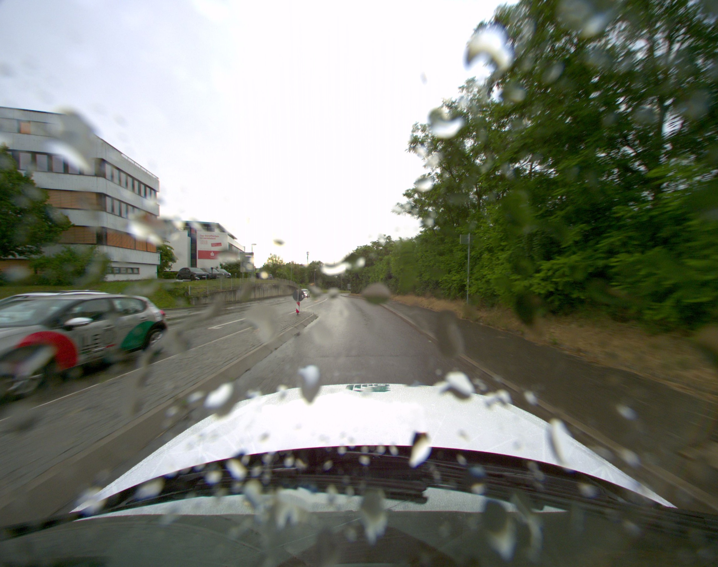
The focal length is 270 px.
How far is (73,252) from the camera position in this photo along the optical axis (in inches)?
809

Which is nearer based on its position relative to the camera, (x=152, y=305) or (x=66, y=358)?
(x=66, y=358)

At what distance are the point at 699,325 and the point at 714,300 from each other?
1.62ft

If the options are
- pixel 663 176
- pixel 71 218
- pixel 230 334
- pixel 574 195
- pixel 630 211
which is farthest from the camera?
pixel 71 218

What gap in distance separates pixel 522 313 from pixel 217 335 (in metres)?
9.61

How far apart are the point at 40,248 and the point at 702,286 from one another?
113ft

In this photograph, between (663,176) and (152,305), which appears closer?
(663,176)

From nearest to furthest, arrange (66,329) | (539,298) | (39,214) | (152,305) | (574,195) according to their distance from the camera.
(66,329) → (574,195) → (152,305) → (539,298) → (39,214)

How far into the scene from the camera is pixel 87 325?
15.9 feet

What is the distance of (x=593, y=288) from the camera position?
6622mm

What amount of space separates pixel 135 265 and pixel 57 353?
3420cm

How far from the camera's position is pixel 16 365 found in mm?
3850

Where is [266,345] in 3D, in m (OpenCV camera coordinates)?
(-2.34, 1.51, 6.46)

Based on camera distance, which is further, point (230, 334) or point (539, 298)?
point (230, 334)

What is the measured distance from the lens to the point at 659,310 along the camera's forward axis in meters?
4.39

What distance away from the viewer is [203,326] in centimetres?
1067

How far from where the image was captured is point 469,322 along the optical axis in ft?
31.9

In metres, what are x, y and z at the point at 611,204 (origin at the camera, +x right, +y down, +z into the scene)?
(5.56, -1.72, 6.05)

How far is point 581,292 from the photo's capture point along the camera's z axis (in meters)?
6.33

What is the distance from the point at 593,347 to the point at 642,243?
228cm

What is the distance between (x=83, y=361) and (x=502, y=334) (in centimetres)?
911

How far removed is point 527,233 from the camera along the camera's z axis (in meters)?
8.33

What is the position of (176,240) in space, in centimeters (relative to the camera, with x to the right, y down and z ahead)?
(-3908, -855, 5587)
